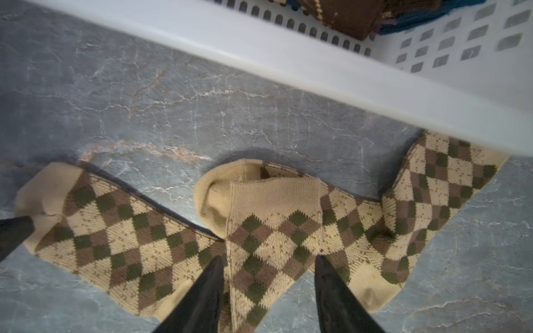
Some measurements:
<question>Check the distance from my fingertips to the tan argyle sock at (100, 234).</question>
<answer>Measured from the fingertips, the tan argyle sock at (100, 234) is 15.0 centimetres away.</answer>
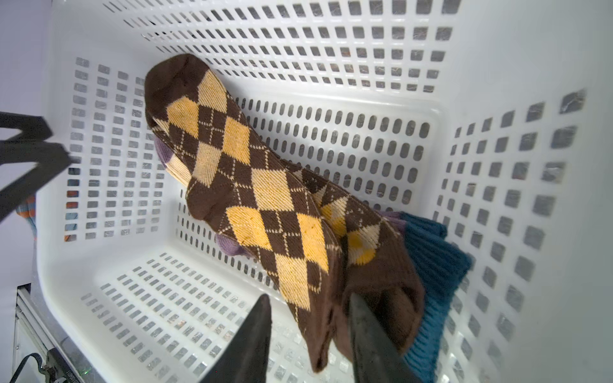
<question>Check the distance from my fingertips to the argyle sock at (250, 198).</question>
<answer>Measured from the fingertips, the argyle sock at (250, 198) is 9.2 centimetres away.</answer>
